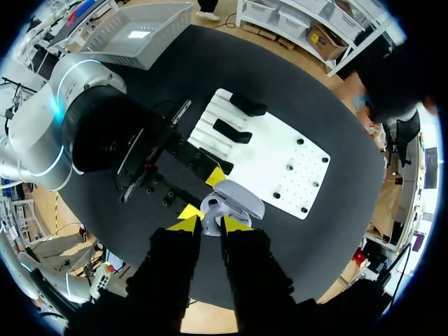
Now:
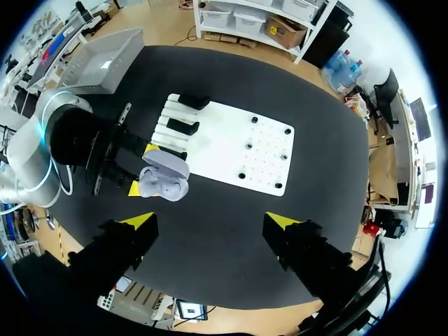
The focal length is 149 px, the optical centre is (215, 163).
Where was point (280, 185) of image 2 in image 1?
[305, 210]
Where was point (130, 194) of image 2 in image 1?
[181, 216]
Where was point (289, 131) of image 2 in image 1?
[326, 160]
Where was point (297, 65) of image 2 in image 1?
[329, 78]
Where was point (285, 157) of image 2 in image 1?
[317, 185]
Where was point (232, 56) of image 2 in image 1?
[287, 63]
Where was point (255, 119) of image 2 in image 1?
[301, 141]
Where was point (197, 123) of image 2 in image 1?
[250, 134]
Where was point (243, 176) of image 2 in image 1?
[278, 195]
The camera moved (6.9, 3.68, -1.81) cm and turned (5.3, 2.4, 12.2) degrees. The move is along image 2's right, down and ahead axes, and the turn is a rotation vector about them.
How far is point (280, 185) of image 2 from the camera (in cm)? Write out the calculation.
Match in image 1: (305, 210)
Lens distortion: too large to triangulate
Estimated depth: about 27.6 cm
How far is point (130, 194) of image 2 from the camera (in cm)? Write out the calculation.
Match in image 1: (181, 216)
Lens distortion: too large to triangulate
Estimated depth: about 14.4 cm
